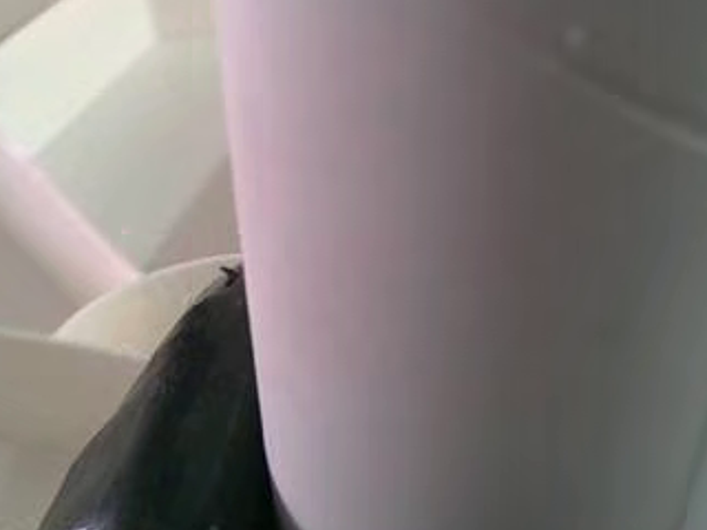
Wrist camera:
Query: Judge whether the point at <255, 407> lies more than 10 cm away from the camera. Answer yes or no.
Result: no
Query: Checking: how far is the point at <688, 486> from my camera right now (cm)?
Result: 5.3 cm
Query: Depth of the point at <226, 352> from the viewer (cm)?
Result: 7.0 cm
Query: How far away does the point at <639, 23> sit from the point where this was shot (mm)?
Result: 44 mm
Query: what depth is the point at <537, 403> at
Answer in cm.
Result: 5.1 cm
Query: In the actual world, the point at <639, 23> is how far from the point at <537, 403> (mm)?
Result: 22 mm
